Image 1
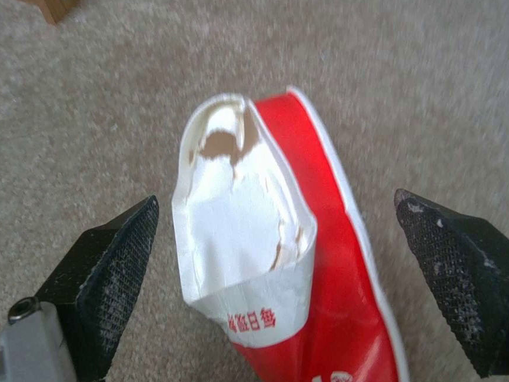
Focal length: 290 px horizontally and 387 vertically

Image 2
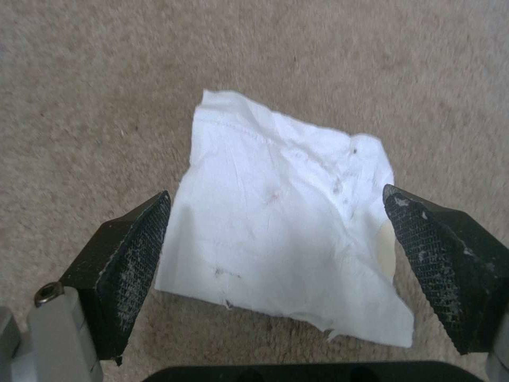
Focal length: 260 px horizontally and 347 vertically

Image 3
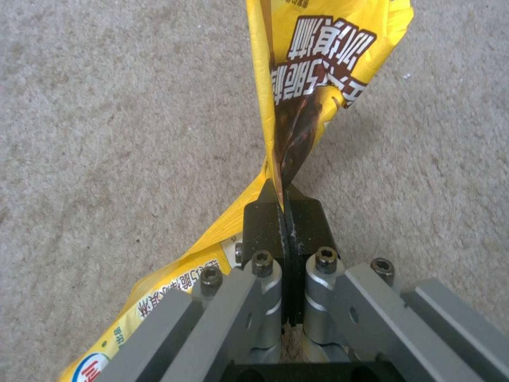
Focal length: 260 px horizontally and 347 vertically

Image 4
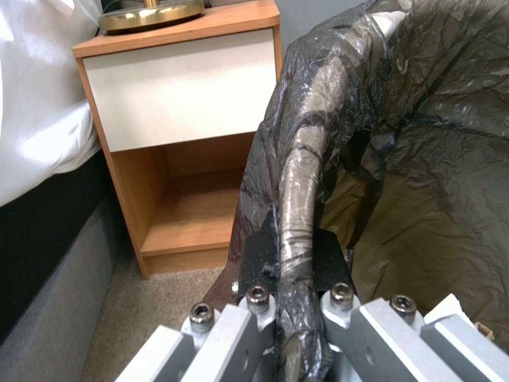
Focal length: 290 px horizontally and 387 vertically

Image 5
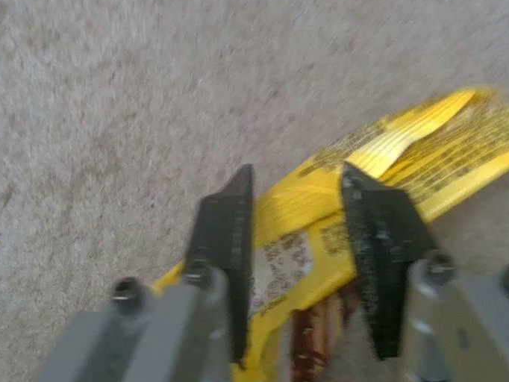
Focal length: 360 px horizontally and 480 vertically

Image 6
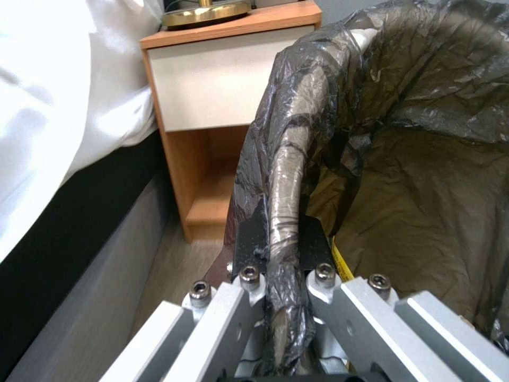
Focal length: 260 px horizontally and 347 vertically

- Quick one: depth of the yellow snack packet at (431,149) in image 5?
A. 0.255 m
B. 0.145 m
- B
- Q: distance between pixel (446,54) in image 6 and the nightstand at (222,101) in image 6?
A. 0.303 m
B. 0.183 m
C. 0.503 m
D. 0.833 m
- C
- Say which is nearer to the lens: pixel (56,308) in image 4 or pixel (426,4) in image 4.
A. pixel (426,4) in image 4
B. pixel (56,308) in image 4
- A
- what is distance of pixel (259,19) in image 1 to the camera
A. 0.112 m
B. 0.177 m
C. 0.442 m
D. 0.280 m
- D
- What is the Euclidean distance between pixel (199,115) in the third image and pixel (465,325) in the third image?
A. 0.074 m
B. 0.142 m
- B
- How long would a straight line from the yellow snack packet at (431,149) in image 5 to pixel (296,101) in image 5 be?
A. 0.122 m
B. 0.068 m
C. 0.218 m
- B
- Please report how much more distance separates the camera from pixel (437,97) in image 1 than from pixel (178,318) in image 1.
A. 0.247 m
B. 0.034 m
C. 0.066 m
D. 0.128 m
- C
